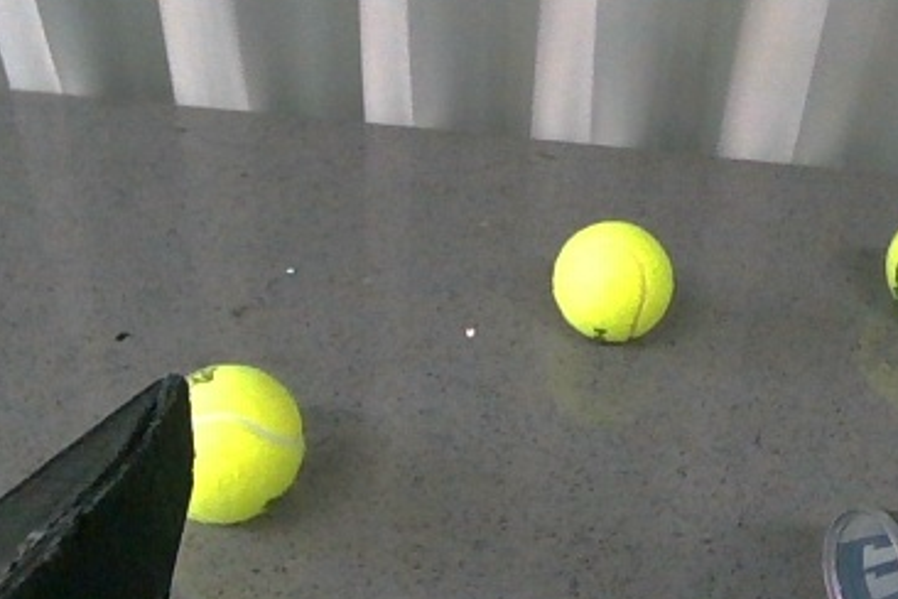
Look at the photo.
Question: I'm wondering whether the tennis ball located at (612, 283) is less wide than 10 cm.
Answer: yes

